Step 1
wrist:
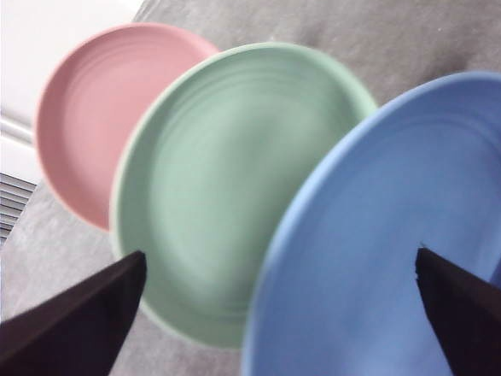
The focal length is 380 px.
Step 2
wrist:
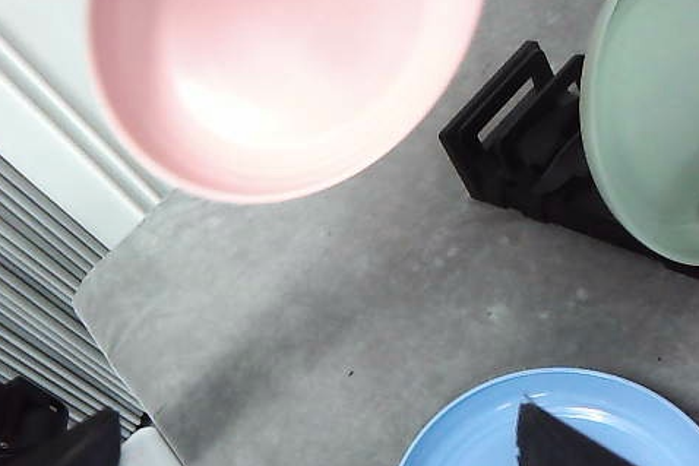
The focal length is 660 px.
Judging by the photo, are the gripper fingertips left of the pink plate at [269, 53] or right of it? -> right
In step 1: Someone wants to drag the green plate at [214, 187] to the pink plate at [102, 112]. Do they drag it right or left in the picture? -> left
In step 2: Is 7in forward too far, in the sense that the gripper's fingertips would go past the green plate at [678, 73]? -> no
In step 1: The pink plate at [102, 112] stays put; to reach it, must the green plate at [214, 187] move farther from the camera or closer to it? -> farther
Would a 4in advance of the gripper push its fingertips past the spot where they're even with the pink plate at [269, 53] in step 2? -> no
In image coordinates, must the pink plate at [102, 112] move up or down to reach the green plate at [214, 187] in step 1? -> down
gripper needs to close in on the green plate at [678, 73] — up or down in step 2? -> up
